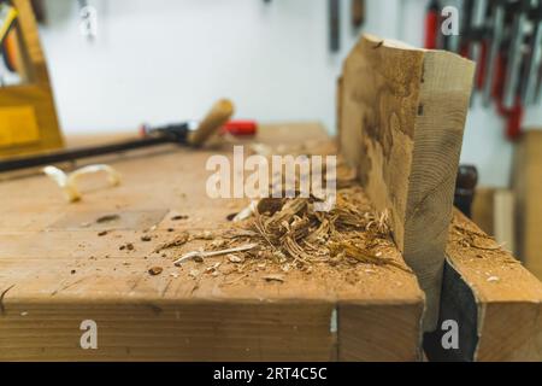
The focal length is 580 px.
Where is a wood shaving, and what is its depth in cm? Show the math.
Pixel: (213, 253)
Edges: (175, 261), (257, 245)
Span in pixels = √((257 − 175)² + (261 − 245)²) = 84 px
Actual span ≈ 6.0 cm
Depth = focal length × actual span / span in pixels = 580 × 6.0 / 84 = 41.4 cm
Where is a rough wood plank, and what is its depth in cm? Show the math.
Pixel: (407, 145)
Edges: (393, 44), (431, 328)
Span in pixels = √((431 − 393)² + (328 − 44)²) = 287 px
Actual span ≈ 19.9 cm
Depth = focal length × actual span / span in pixels = 580 × 19.9 / 287 = 40.2 cm
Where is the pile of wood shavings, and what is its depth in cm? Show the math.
Pixel: (312, 235)
Edges: (206, 247), (389, 233)
Span in pixels = √((389 − 206)² + (247 − 233)²) = 184 px
Actual span ≈ 13.8 cm
Depth = focal length × actual span / span in pixels = 580 × 13.8 / 184 = 43.5 cm
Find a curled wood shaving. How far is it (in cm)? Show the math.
Pixel: (76, 175)
Edges: (51, 179), (119, 174)
Span in pixels = √((119 − 51)² + (179 − 174)²) = 68 px
Actual span ≈ 6.8 cm
Depth = focal length × actual span / span in pixels = 580 × 6.8 / 68 = 58.0 cm
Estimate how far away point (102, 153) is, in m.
0.756
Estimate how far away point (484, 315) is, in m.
0.359
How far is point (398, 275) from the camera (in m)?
0.379
